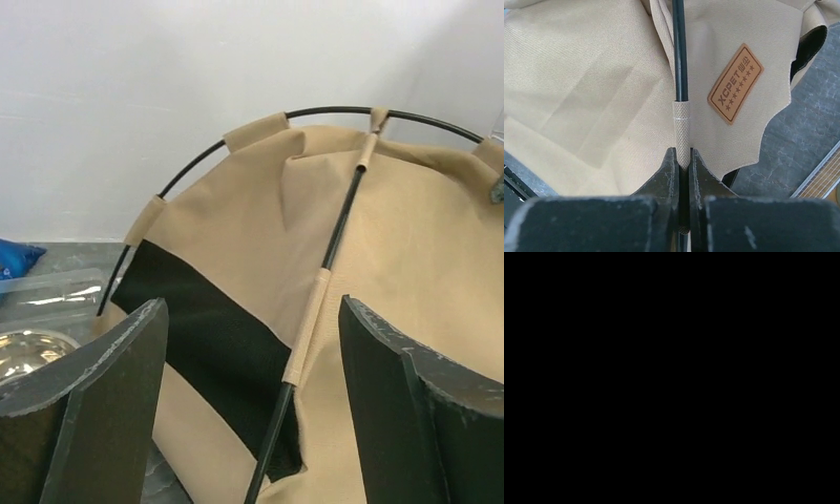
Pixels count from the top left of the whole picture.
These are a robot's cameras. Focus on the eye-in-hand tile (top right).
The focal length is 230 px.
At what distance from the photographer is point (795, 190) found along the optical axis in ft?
1.462

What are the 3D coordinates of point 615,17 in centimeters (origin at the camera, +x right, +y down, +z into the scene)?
(-3.8, -7.5, 15.8)

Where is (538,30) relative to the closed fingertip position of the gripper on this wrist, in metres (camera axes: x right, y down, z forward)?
(-0.105, -0.087, 0.021)

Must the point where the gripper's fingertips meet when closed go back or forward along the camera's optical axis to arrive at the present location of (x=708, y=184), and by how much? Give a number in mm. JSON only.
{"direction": "back", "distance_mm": 63}

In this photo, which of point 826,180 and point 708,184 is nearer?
point 708,184

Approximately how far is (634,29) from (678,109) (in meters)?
0.083

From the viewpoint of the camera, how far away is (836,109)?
0.448 meters

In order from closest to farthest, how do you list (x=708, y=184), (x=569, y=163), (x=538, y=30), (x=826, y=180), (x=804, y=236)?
(x=804, y=236) → (x=708, y=184) → (x=538, y=30) → (x=569, y=163) → (x=826, y=180)

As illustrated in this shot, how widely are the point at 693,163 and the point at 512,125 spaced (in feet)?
0.981

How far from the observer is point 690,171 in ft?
0.336

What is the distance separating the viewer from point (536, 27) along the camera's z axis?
169mm

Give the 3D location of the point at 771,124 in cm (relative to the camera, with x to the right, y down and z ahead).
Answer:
(21.0, -0.4, 45.9)

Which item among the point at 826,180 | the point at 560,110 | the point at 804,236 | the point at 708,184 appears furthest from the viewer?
the point at 826,180

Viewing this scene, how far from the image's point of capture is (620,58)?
0.164 metres

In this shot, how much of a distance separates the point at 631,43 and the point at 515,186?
488mm

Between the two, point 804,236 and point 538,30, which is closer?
point 804,236

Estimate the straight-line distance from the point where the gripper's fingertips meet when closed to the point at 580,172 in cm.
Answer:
19.5

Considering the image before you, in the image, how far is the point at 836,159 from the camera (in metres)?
0.431

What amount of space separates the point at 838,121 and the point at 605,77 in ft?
1.587

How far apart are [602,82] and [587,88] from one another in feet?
0.051

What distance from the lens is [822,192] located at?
1.352 feet

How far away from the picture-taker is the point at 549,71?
18.0cm

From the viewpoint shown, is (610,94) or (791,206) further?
(610,94)

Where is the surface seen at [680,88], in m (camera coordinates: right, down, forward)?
(0.004, -0.018, 0.108)

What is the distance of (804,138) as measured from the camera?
1.479ft

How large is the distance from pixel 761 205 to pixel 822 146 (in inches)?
20.16

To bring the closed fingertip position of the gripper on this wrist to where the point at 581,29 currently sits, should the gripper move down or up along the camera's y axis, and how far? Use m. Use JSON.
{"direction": "up", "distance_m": 0.086}
